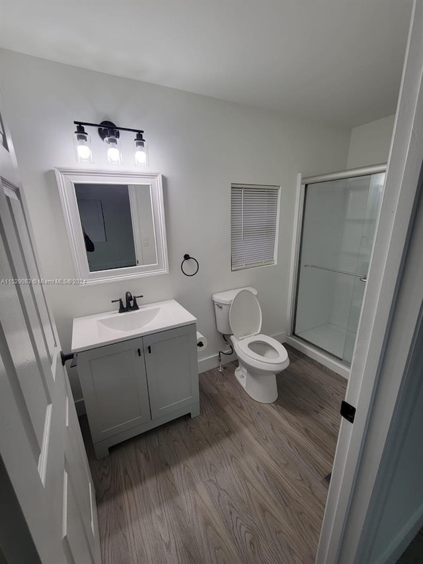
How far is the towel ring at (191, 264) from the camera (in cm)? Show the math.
Edge pixels: (189, 254), (189, 277)
True size ≈ 19.8 cm
Size in pixels = 277 - 254 = 23 px
Focal length ≈ 230 px
Depth = focal length · true size / size in pixels = 230 · 19.8 / 23 = 198.0 cm
